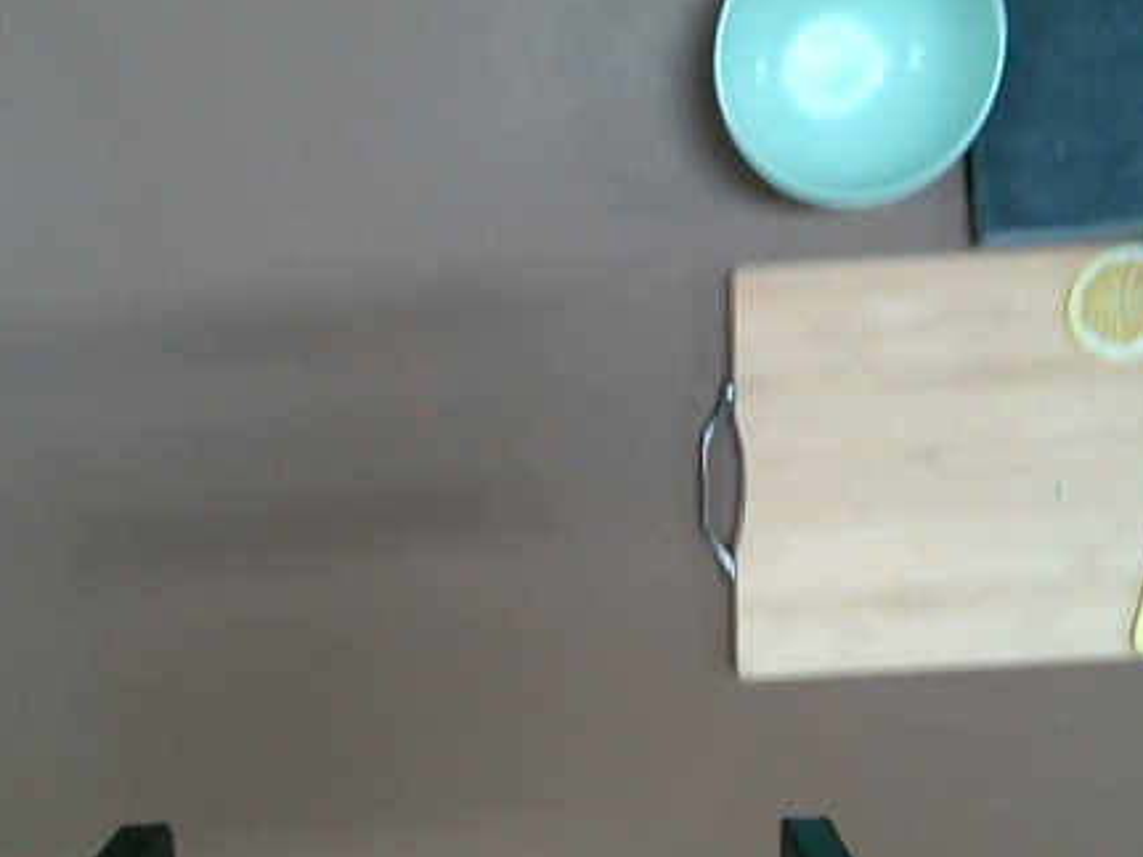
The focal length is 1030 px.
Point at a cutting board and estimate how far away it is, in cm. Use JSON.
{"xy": [958, 473], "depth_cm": 56.5}
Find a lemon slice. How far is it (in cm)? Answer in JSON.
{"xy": [1123, 298], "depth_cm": 53.6}
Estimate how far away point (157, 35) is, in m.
0.51
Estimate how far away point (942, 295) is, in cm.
53.9
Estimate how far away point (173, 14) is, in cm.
51.0
